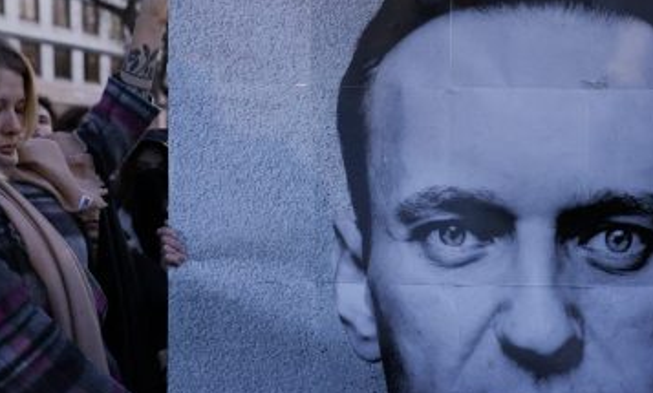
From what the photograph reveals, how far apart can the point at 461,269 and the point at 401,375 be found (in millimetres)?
348

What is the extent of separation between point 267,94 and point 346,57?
0.24m

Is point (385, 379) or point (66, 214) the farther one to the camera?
point (385, 379)

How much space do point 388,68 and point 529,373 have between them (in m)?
0.94

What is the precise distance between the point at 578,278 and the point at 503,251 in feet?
0.74

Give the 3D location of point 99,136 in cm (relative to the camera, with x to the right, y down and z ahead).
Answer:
(-65, -17, 248)

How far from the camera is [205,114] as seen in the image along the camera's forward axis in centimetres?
238

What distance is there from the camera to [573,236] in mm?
2456

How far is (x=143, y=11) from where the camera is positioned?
93.4 inches

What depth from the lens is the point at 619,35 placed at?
2471 mm

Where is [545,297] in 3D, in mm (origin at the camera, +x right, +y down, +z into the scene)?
(612, 282, 2451)

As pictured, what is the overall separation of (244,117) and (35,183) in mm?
629

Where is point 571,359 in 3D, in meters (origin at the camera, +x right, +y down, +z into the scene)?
(0.69, 0.46, 2.47)

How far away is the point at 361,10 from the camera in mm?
2411

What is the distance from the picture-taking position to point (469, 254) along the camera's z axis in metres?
2.44

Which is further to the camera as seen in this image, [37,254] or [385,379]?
[385,379]

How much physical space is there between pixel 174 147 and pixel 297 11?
0.50 m

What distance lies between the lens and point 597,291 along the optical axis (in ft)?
8.10

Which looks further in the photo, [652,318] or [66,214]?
[652,318]

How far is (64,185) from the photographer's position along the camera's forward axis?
206 centimetres

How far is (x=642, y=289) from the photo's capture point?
2.49 meters
